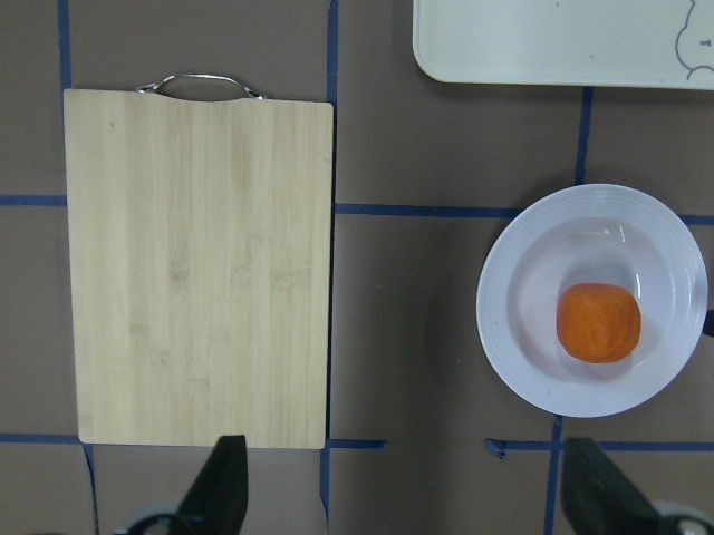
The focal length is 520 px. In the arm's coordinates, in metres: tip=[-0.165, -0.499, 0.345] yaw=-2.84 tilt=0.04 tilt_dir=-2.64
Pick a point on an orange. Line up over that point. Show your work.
Orange: pixel (598, 314)
Spot straight below the gripper: (361, 289)
Error right in the picture ≈ 0.206 m
Error up in the picture ≈ -0.017 m
Picture right, in the arm's axes = (cos(yaw), sin(yaw)) = (cos(-2.84), sin(-2.84)) = (-0.955, -0.297)
Picture up, in the arm's axes = (-sin(yaw), cos(yaw)) = (0.297, -0.955)
Move = error right × picture right + error up × picture up = 0.206 × (-0.955, -0.297) + (-0.017) × (0.297, -0.955) = (-0.202, -0.045) m
New position = tip + move = (-0.165, -0.499) + (-0.202, -0.045) = (-0.367, -0.544) m
Distance to move = √((-0.202)² + (-0.045)²) = 0.207 m
Already lined up (within 0.02 m)? 0.207 ≥ 0.02, so no
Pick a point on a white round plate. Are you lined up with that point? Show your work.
White round plate: pixel (591, 233)
Spot straight below the gripper: (361, 289)
Error right in the picture ≈ 0.220 m
Error up in the picture ≈ 0.053 m
Picture right, in the arm's axes = (cos(yaw), sin(yaw)) = (cos(-2.84), sin(-2.84)) = (-0.955, -0.297)
Picture up, in the arm's axes = (-sin(yaw), cos(yaw)) = (0.297, -0.955)
Move = error right × picture right + error up × picture up = 0.220 × (-0.955, -0.297) + 0.053 × (0.297, -0.955) = (-0.194, -0.116) m
New position = tip + move = (-0.165, -0.499) + (-0.194, -0.116) = (-0.359, -0.615) m
Distance to move = √((-0.194)² + (-0.116)²) = 0.226 m
Lined up (within 0.02 m)? 0.226 ≥ 0.02, so no
